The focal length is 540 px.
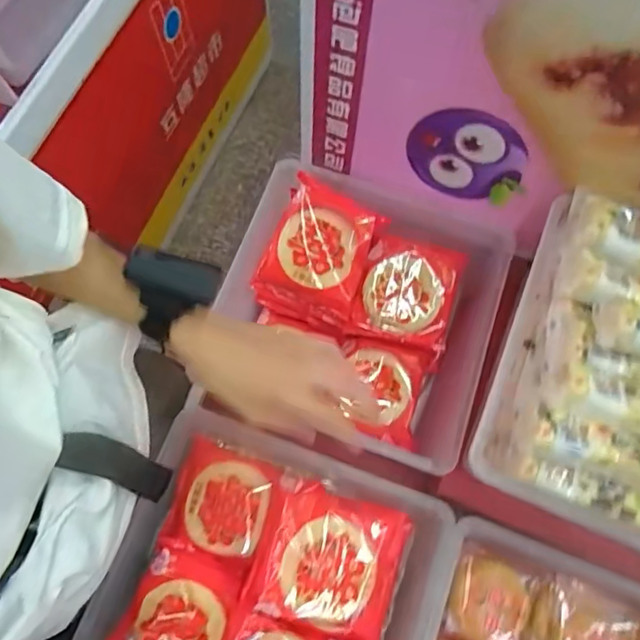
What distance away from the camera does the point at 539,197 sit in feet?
1.901

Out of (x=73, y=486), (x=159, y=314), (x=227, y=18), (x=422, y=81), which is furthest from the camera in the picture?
(x=227, y=18)

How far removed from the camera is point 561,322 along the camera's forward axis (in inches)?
18.94

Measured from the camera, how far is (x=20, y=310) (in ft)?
1.208

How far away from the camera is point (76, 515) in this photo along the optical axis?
0.381 metres

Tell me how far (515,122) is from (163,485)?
469 mm

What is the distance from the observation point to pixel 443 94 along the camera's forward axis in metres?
0.530

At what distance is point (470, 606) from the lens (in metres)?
0.526

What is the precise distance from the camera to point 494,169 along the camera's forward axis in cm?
57.9

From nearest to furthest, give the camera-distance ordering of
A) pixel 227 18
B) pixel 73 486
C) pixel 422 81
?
1. pixel 73 486
2. pixel 422 81
3. pixel 227 18

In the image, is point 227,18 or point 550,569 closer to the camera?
point 550,569

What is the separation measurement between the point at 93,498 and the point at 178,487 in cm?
17.9

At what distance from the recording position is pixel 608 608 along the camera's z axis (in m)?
0.528

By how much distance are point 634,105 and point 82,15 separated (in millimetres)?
995

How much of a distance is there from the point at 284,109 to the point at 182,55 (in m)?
0.474

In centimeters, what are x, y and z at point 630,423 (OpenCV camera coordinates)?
(24.1, 8.1, 43.3)

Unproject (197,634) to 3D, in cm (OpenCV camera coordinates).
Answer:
(-11.8, 30.2, 51.6)

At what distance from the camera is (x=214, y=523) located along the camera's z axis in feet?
1.787

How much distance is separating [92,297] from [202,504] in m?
0.247

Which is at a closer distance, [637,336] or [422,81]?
[637,336]

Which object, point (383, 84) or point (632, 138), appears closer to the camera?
point (632, 138)

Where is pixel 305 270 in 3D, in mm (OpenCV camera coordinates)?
(-19, -59, 644)

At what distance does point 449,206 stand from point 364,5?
255 millimetres
